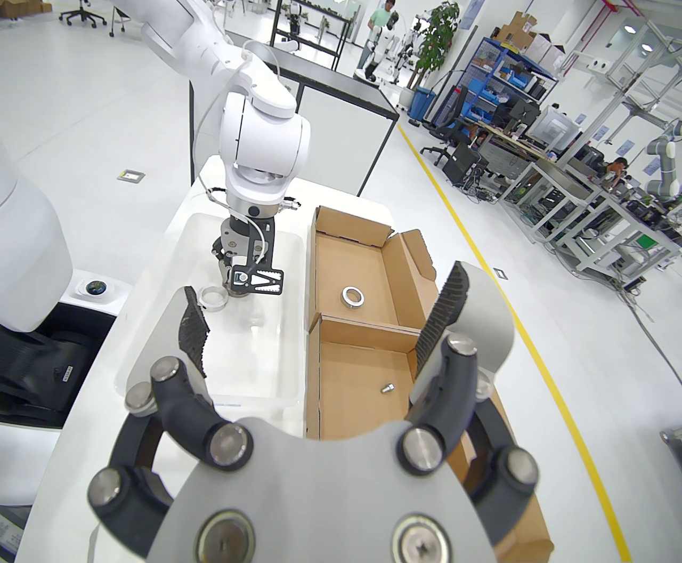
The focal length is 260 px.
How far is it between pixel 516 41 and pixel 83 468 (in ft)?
20.018

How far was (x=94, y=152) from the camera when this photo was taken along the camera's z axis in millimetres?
1714

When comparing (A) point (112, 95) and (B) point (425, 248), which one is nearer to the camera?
(B) point (425, 248)

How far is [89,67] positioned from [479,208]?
4771mm

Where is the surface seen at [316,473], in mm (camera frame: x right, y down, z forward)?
(-3, 44, 54)

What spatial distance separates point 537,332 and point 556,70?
16.088ft

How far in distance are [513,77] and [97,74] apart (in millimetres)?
5796

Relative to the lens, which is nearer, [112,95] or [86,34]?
[112,95]

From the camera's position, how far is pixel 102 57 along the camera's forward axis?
275.4cm

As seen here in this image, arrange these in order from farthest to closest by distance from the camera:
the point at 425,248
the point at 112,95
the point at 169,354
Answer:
the point at 112,95
the point at 425,248
the point at 169,354

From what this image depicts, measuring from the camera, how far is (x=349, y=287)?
55.8 cm

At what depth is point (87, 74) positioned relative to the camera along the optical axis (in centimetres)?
242.2

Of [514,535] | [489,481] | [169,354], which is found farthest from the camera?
[514,535]

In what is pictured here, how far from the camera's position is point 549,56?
379.0 centimetres

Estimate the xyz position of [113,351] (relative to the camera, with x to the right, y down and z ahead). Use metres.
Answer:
(-0.292, 0.108, 0.341)

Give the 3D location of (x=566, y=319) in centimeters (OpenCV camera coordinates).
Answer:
(219.3, 44.3, 222.3)

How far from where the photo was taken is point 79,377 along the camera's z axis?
0.586m

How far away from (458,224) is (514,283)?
808 mm

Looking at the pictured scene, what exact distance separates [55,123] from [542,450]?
386.3 cm

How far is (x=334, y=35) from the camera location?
3973 mm

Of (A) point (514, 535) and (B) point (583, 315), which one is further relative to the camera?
(B) point (583, 315)

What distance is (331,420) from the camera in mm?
381

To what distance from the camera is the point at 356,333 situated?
0.450m
